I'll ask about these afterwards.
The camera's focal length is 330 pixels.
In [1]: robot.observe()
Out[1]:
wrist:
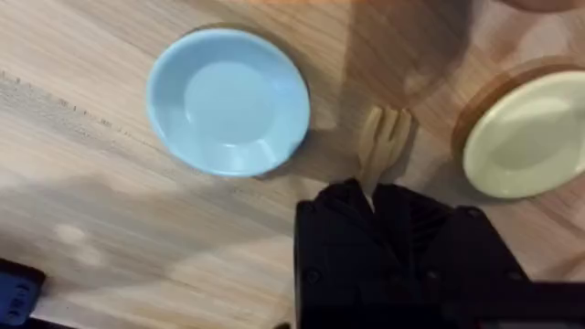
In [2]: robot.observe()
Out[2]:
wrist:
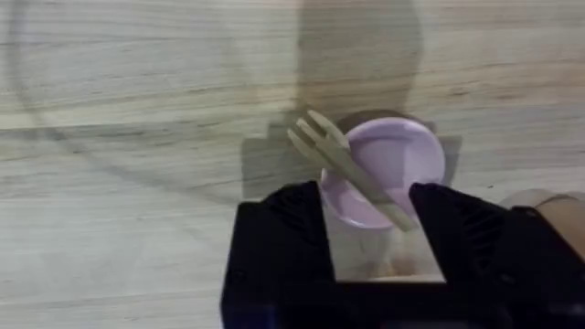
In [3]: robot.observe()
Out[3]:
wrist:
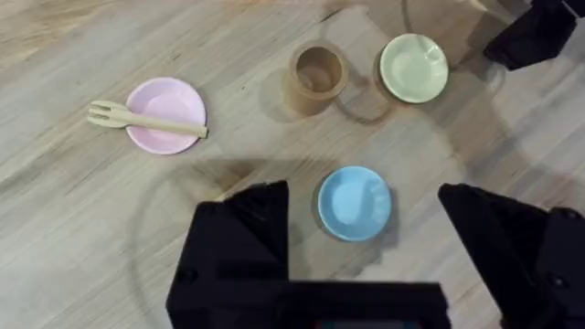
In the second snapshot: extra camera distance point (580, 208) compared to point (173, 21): 6 centimetres
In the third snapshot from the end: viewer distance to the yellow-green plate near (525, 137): 19 centimetres
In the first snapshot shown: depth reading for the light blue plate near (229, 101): 17 centimetres
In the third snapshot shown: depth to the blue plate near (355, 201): 36 centimetres
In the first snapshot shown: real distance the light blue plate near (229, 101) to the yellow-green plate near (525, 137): 17 centimetres
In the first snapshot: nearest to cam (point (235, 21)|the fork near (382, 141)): Point (235, 21)
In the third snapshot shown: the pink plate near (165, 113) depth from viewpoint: 34 centimetres
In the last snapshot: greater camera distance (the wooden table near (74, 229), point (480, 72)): Point (480, 72)
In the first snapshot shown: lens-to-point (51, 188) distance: 20 centimetres
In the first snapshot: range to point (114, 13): 15 centimetres
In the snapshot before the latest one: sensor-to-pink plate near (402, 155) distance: 21 centimetres
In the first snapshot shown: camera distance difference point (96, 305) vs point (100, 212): 6 centimetres
